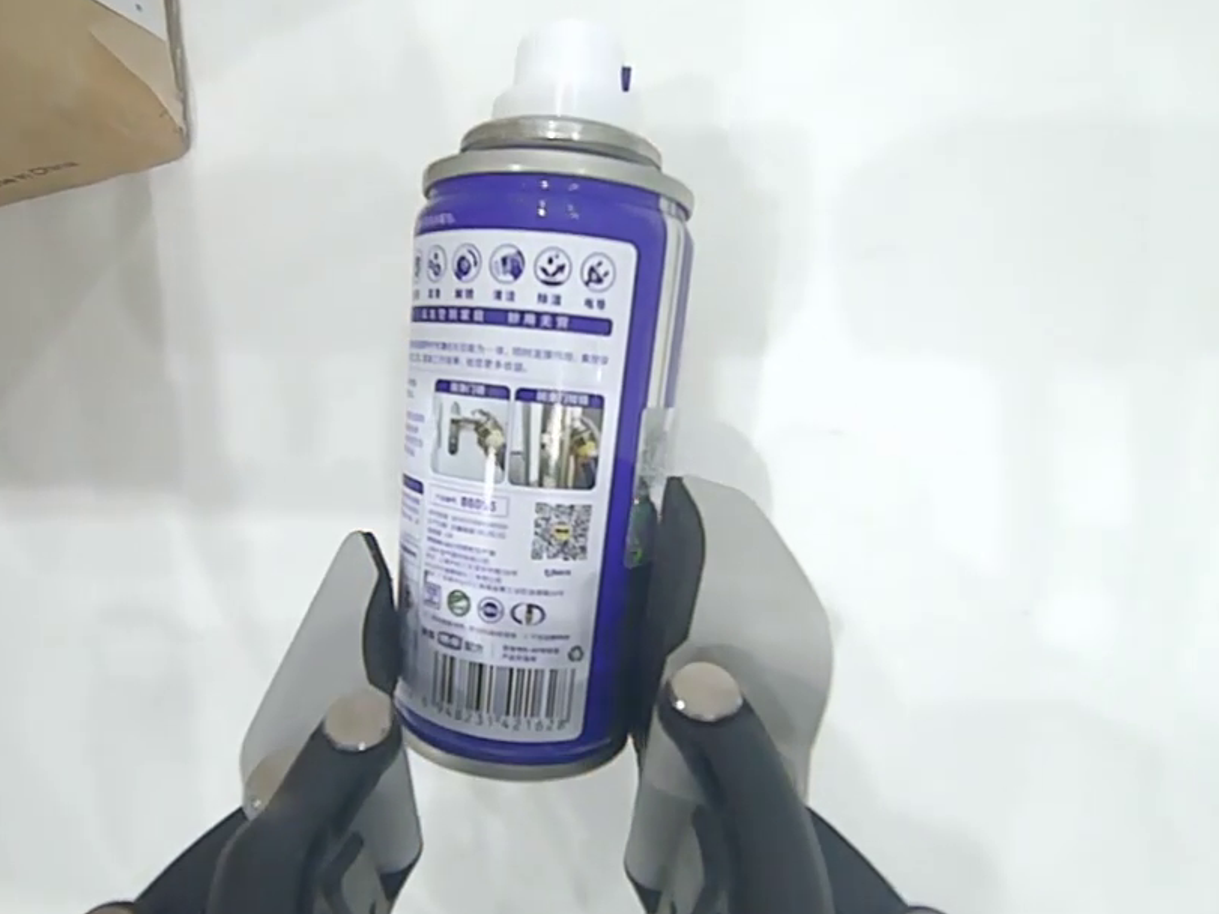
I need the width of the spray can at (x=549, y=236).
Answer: about 1.5 inches
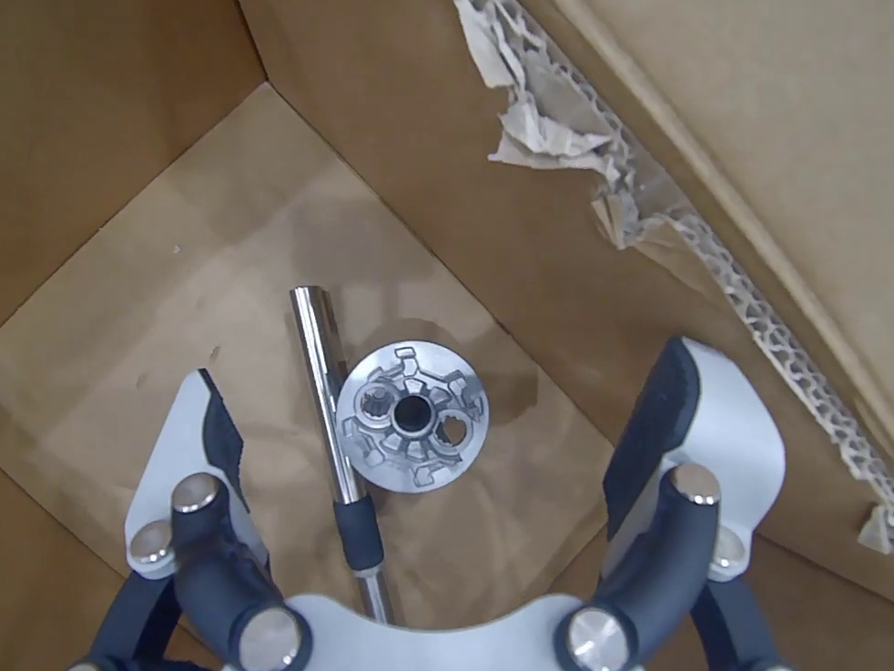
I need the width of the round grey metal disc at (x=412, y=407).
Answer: about 2.4 inches
